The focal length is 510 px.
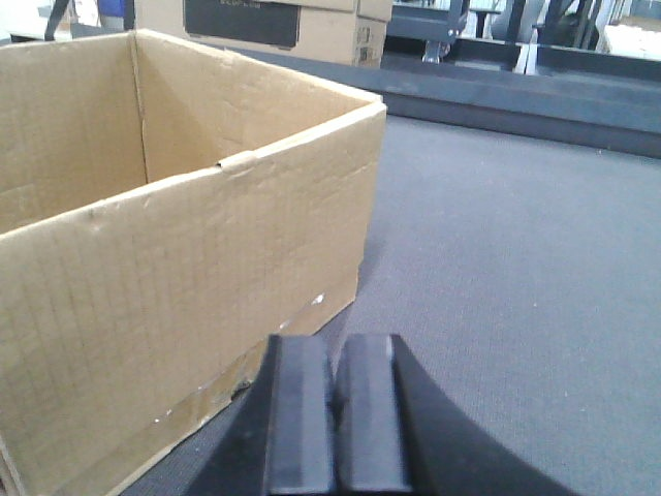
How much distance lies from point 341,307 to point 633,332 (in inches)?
10.65

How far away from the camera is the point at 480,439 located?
0.077 meters

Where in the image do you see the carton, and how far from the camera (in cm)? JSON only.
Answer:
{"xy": [187, 280], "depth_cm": 27.0}

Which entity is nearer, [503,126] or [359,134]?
[359,134]

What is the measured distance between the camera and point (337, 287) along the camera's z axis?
424 mm

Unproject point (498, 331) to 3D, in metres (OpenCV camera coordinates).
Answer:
(0.152, 0.090, 0.464)

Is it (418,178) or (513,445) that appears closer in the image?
(513,445)

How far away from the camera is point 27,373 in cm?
21.9

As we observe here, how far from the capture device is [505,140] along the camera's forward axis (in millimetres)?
882

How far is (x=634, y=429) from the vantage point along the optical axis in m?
0.380

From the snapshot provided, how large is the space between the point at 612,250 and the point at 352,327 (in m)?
0.347

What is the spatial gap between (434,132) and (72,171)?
594 mm

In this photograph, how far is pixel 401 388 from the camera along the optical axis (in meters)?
0.092

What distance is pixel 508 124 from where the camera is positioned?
3.200 feet

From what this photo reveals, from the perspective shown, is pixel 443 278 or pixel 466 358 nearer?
pixel 466 358

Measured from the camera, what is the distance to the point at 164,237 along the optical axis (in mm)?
246

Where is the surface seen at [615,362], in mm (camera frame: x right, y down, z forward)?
(242, 111, 438)

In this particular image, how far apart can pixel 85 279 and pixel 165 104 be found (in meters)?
0.349
